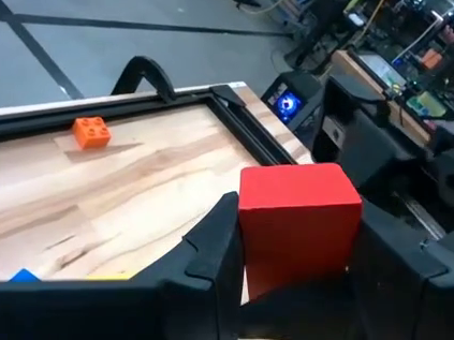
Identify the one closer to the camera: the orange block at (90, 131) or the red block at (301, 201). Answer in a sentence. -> That would be the red block.
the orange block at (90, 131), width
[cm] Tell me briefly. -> 3.8 cm
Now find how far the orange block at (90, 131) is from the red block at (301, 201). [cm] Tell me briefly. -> roughly 39.2 cm
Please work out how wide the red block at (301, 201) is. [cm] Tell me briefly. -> roughly 2.9 cm
